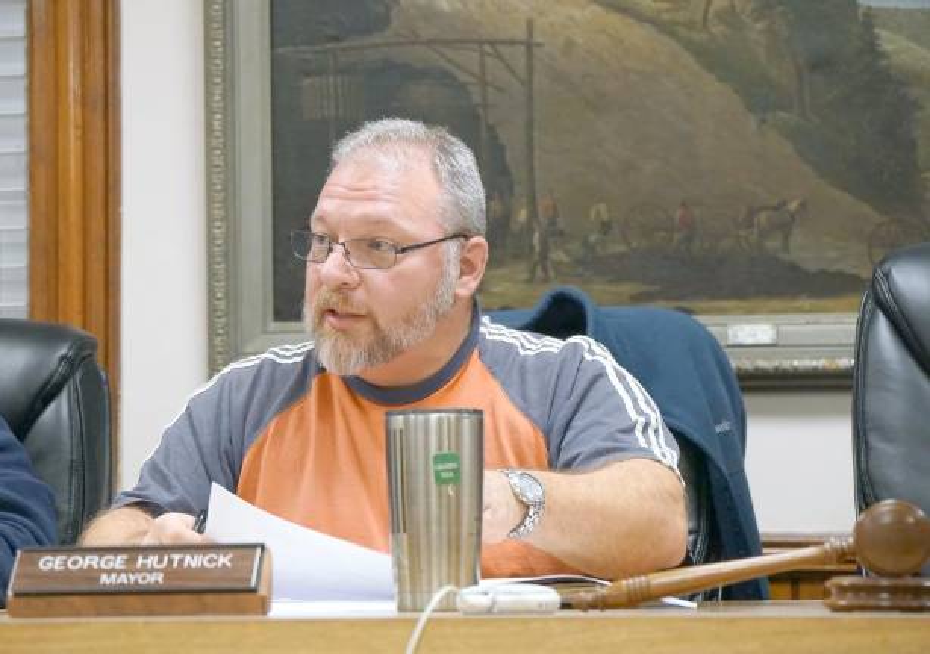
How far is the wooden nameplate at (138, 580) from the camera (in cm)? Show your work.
Opposite edges: (9, 581), (271, 580)
Real span ≈ 26.3 cm
Span in pixels = √((271 - 9)² + (581 - 580)²) = 262 px
Focal length ≈ 4310 px
Depth = focal length × real span / span in pixels = 4310 × 26.3 / 262 = 432.6 cm
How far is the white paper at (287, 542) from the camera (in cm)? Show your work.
Opposite edges: (205, 522), (393, 599)
Real span ≈ 21.9 cm
Span in pixels = √((393 - 205)² + (599 - 522)²) = 203 px
Depth = focal length × real span / span in pixels = 4310 × 21.9 / 203 = 465.0 cm
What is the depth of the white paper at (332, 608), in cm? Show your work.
Opposite edges: (269, 610), (396, 609)
Real span ≈ 13.0 cm
Span in pixels = √((396 - 269)² + (610 - 609)²) = 127 px
Depth = focal length × real span / span in pixels = 4310 × 13.0 / 127 = 441.2 cm
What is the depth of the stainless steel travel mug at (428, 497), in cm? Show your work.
Opposite edges: (421, 409), (421, 611)
Real span ≈ 20.5 cm
Span in pixels = 611 - 409 = 202 px
Depth = focal length × real span / span in pixels = 4310 × 20.5 / 202 = 437.4 cm
